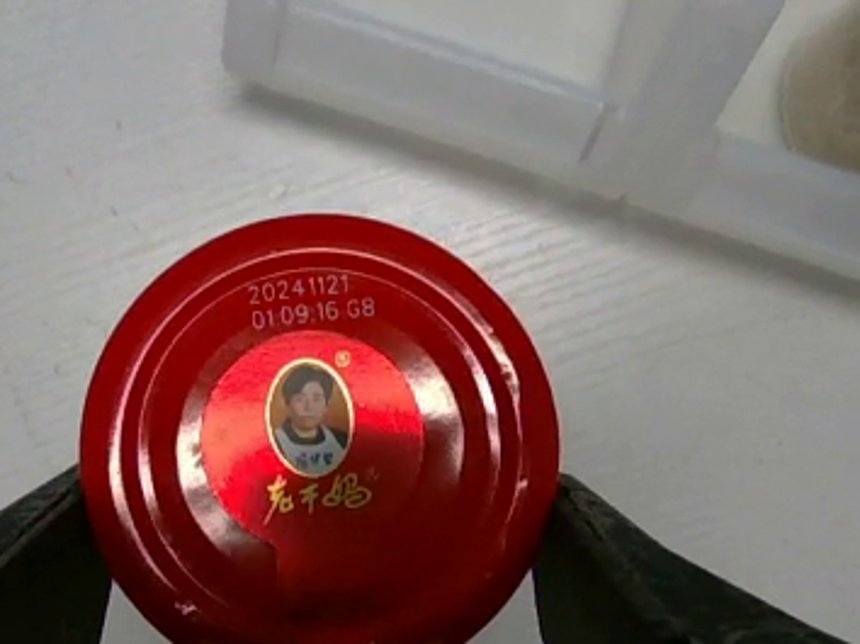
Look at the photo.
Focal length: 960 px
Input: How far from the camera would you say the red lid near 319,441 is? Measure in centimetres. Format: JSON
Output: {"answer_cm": 12.8}
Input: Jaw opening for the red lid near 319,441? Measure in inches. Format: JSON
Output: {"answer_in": 2.6}
